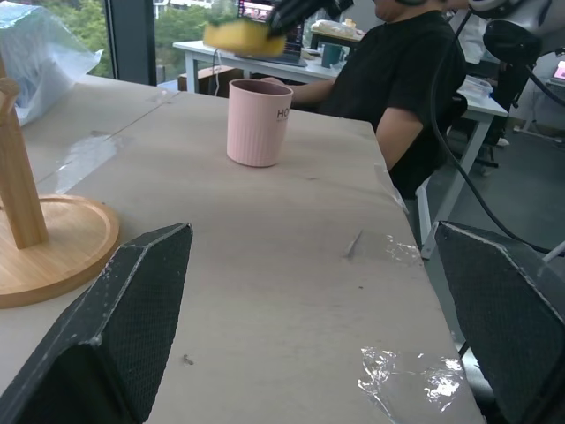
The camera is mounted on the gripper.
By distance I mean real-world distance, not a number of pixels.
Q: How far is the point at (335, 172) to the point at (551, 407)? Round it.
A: 0.40 m
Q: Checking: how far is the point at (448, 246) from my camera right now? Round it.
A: 0.09 m
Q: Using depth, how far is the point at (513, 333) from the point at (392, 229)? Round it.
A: 0.30 m
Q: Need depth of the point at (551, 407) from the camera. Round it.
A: 0.06 m
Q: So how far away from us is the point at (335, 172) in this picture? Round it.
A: 0.46 m
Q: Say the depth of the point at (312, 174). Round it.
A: 0.44 m
